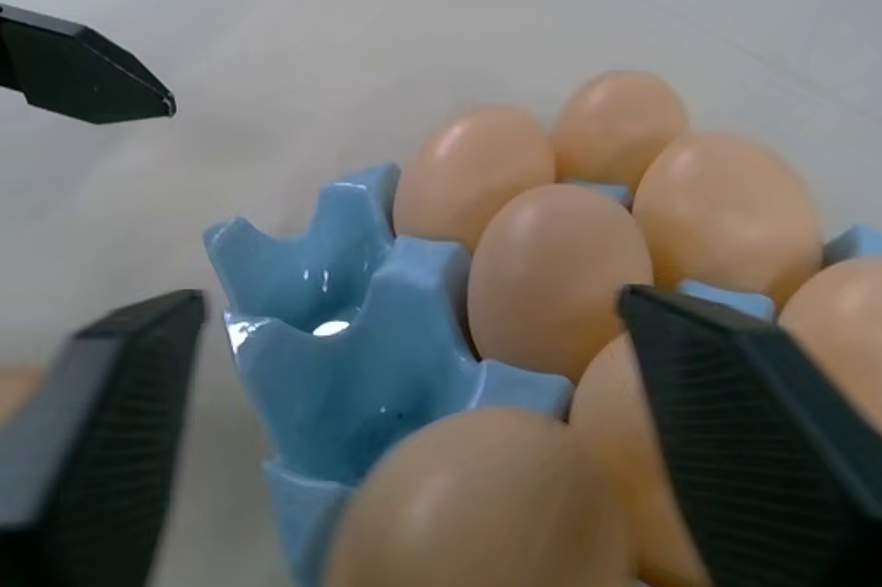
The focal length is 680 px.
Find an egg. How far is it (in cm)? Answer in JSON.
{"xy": [494, 154], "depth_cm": 17.4}
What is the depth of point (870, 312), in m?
0.121
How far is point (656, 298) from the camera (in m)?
0.092
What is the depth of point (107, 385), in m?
0.067
